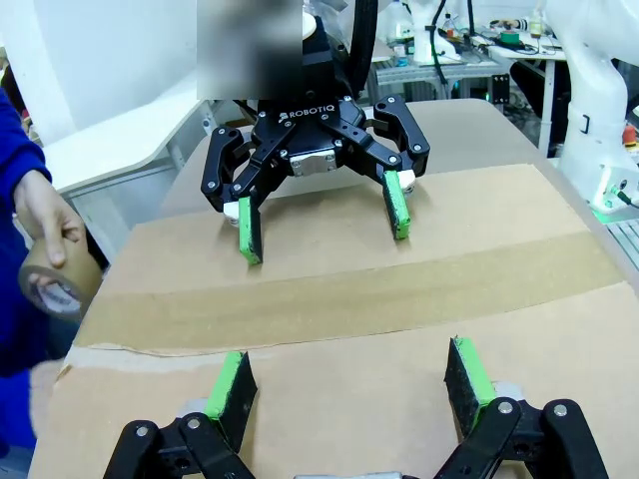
The camera sees pixel (x=73, y=452) at a depth of 132mm.
The distance separating pixel (x=107, y=294) and pixel (x=566, y=150) is roughly 719mm.
In the depth comparison of pixel (x=351, y=190) and pixel (x=368, y=313), the closer one is pixel (x=368, y=313).
From the lens, pixel (x=566, y=150) is about 547mm away.
Measured in 3D, the distance from pixel (x=477, y=50) to pixel (x=368, y=313) is 1850mm.
As the crow flies, pixel (x=351, y=190) to pixel (x=73, y=452) is 249mm.
From where the picture was taken, pixel (x=345, y=197) is about 262mm away.
